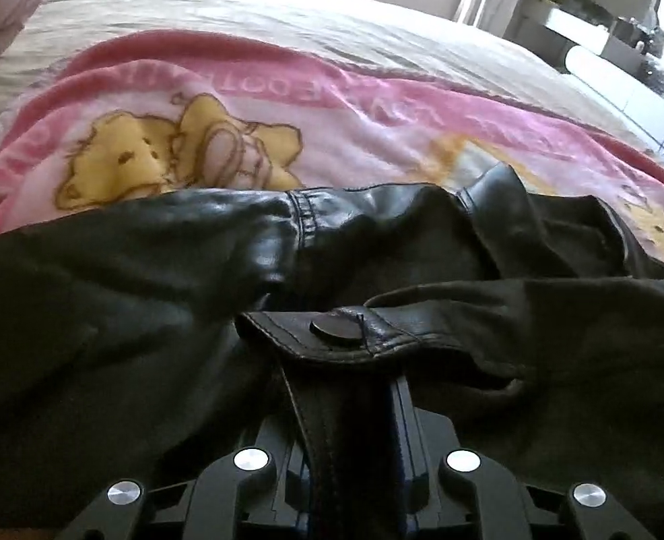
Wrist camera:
1. What distance separates pixel (x=229, y=16) from the camera in cm? Answer in JSON.
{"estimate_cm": 71}
2. Am I right that pixel (x=496, y=263) is closer to the camera than pixel (x=295, y=164), or not? Answer in JSON.
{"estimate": true}
3. Distance of pixel (x=250, y=117) from camera < 20 cm? Answer in JSON.
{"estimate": false}
